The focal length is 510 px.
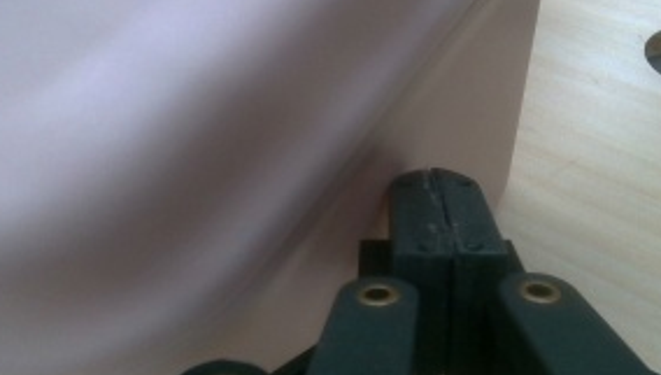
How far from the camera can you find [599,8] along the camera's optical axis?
0.280 m

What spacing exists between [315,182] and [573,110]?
0.666 ft

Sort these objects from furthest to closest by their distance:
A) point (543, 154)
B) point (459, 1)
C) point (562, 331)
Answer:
point (543, 154) > point (459, 1) > point (562, 331)

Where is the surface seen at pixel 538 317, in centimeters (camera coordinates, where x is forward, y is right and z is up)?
(6.3, 2.7, -1.7)

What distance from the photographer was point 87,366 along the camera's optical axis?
0.073 metres

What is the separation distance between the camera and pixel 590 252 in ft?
0.637

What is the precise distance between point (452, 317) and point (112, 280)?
4.8 cm

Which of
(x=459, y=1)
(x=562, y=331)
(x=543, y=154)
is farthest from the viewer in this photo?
(x=543, y=154)

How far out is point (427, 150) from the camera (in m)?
0.121

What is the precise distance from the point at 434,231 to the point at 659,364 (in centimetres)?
13.8

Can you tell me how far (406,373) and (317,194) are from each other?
3.5 centimetres

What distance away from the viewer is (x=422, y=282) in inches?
3.04

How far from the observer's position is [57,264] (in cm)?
6.6

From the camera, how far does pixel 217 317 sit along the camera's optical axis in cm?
7.6

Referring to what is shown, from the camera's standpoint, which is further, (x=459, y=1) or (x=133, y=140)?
(x=459, y=1)

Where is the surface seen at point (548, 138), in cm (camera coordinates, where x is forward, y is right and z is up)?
(23.1, 10.4, 2.3)

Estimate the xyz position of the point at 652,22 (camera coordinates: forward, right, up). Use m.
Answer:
(0.265, 0.182, 0.093)

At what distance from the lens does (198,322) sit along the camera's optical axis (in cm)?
7.4

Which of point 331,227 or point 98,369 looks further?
point 331,227

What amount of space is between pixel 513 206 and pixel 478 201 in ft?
0.435

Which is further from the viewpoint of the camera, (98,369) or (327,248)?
(327,248)

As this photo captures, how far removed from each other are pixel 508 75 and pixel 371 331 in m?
0.126

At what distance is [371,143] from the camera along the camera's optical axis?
90 mm
